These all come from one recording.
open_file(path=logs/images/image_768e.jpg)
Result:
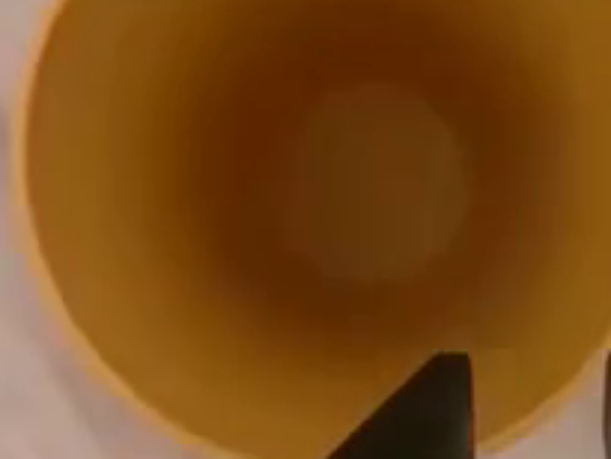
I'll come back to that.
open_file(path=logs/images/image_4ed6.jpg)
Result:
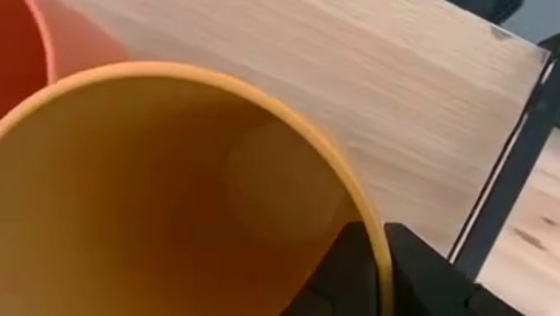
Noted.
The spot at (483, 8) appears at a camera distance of 0.73 metres.
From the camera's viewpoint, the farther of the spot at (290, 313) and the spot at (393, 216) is the spot at (393, 216).
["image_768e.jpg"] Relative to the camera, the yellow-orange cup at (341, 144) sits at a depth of 0.24 metres.
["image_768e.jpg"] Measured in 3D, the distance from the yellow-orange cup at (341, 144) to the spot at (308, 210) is 0.02 metres.
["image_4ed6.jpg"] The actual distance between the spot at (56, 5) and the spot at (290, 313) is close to 0.13 metres.
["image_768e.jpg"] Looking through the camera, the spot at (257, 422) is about 0.14 metres away.
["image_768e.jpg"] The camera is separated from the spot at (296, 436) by 0.14 metres.
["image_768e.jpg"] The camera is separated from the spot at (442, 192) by 0.24 metres.
